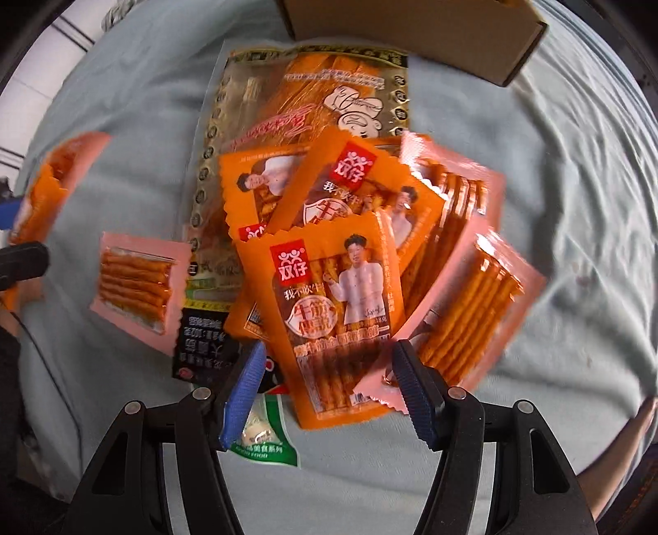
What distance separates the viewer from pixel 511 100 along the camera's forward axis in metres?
0.103

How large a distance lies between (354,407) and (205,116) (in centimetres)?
18.9

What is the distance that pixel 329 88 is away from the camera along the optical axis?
0.106 m

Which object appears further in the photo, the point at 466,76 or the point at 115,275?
the point at 115,275

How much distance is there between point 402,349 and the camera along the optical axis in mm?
99

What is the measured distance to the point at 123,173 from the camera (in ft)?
0.461

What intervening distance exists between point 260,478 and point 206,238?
140mm

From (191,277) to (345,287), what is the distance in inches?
3.29

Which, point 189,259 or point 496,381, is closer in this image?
point 496,381

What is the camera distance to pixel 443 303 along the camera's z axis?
105 millimetres

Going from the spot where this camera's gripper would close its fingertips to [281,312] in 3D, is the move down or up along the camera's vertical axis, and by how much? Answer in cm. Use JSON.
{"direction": "up", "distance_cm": 2.4}

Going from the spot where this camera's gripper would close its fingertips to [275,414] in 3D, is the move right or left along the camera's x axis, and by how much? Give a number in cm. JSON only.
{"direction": "left", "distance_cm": 2.7}

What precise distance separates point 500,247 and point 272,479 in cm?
17.2

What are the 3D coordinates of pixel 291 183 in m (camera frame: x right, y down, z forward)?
(-0.015, -0.040, 0.101)

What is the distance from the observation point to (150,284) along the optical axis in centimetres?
12.9

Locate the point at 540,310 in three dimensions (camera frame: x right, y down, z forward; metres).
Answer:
(0.107, 0.015, 0.099)

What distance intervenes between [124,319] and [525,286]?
236 mm

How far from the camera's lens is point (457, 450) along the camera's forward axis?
0.050 meters

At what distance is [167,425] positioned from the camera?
62 millimetres

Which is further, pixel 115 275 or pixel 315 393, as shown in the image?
pixel 115 275

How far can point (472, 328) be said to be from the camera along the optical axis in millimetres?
102

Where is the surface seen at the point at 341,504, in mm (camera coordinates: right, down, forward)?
(7, 129, 109)

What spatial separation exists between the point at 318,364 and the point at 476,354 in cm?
7.2

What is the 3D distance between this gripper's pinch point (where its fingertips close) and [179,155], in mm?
151

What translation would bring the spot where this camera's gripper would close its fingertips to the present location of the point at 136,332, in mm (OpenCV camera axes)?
(-124, -4, 2)
